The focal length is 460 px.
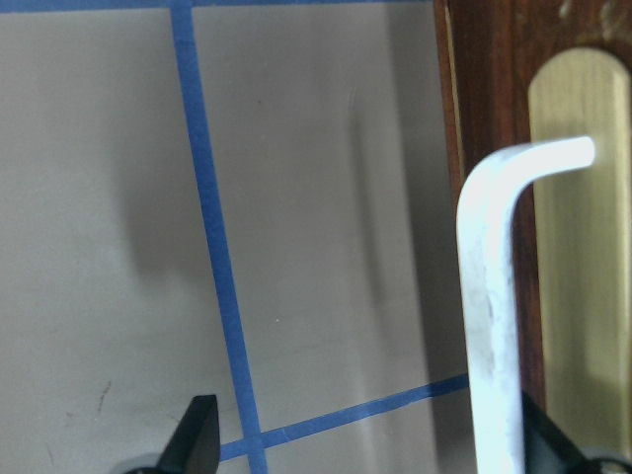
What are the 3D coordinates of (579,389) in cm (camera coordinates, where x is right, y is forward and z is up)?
(8.9, 15.6, -5.2)

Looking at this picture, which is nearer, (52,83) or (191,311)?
(52,83)

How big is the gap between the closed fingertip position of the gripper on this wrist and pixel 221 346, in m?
0.11

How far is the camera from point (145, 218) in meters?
0.23

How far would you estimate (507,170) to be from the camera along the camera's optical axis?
0.437ft

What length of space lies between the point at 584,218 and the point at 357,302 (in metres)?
0.15

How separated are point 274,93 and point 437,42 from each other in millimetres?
102

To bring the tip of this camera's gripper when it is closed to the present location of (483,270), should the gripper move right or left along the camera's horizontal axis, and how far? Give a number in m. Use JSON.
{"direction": "right", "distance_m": 0.035}

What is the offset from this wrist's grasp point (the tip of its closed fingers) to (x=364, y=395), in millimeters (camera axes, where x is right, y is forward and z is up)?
(16, 123, -39)

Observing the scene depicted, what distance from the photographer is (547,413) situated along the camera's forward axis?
0.567ft

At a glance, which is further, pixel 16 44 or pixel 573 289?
pixel 16 44

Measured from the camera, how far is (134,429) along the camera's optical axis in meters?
0.24

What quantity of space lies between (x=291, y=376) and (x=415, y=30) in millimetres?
211

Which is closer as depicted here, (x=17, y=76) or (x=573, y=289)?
(x=573, y=289)

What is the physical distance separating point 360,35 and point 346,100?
0.04m

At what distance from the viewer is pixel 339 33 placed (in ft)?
0.81

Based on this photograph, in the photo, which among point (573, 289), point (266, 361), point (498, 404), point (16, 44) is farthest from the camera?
point (266, 361)

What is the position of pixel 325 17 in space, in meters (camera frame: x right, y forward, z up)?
(0.004, 0.244, 0.118)

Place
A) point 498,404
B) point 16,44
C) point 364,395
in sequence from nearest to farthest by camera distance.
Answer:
1. point 498,404
2. point 16,44
3. point 364,395

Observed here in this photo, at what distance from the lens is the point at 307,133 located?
25.0 centimetres

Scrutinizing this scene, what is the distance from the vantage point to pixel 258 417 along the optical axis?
264 mm

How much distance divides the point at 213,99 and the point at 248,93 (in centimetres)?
1.8

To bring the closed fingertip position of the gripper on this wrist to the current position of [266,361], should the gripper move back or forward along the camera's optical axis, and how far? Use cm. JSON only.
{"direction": "forward", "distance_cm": 10.0}

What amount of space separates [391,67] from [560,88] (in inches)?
4.90

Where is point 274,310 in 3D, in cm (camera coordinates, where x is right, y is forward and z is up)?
(-2.5, 25.7, -4.0)

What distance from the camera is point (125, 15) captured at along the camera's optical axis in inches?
8.51

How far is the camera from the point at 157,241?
23.4 centimetres
